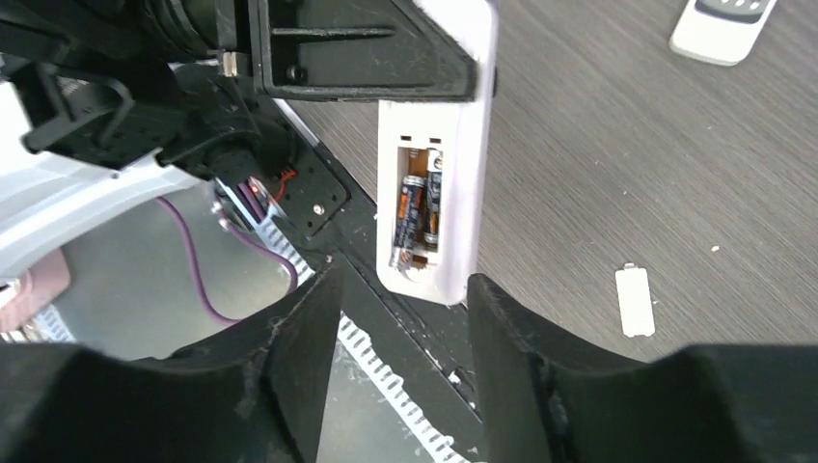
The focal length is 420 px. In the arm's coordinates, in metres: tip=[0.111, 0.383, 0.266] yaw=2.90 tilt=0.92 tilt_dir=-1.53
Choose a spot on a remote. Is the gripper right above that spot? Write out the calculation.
Remote: at (467, 164)
Spot straight below the gripper: (436, 269)
Offset right in the picture ≈ 0.017 m
Offset up in the picture ≈ 0.045 m
Picture right, in the arm's axes = (cos(yaw), sin(yaw)) = (cos(2.90), sin(2.90)) = (-0.971, 0.239)
Picture up, in the arm's axes = (-sin(yaw), cos(yaw)) = (-0.239, -0.971)
Move = offset right × picture right + offset up × picture up = 0.017 × (-0.971, 0.239) + 0.045 × (-0.239, -0.971) = (-0.027, -0.040) m
Goal = tip + move = (0.111, 0.383) + (-0.027, -0.040) = (0.084, 0.343) m
Distance to move = √((-0.027)² + (-0.040)²) = 0.048 m
Lined up (within 0.02 m)? 0.048 ≥ 0.02, so no
